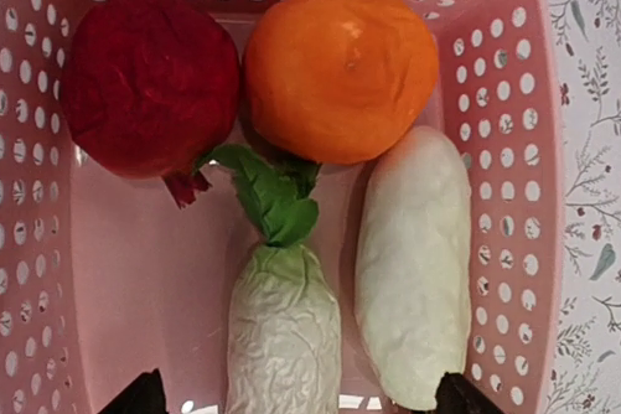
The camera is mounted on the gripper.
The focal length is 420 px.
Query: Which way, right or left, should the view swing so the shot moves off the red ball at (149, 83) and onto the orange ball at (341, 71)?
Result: Right
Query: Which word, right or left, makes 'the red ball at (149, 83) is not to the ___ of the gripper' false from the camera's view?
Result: Left
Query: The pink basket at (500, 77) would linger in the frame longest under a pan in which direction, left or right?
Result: Right
